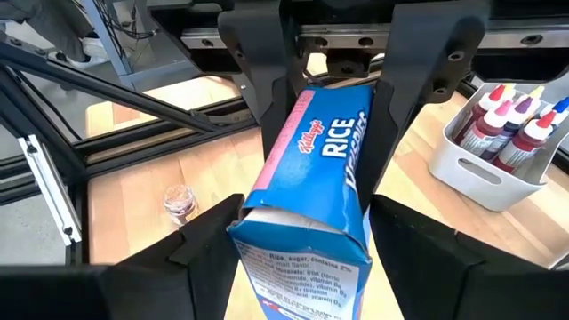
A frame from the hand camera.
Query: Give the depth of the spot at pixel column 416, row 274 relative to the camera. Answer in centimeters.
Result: 7.6cm.
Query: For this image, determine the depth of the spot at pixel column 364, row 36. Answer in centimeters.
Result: 12.4cm.
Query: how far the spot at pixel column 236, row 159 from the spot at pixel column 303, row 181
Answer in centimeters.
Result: 41.8cm.
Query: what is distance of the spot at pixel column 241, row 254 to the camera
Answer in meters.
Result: 0.092m.
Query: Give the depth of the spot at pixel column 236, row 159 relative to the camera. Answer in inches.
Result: 19.1in.
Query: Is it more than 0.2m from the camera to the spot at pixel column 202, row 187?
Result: Yes.
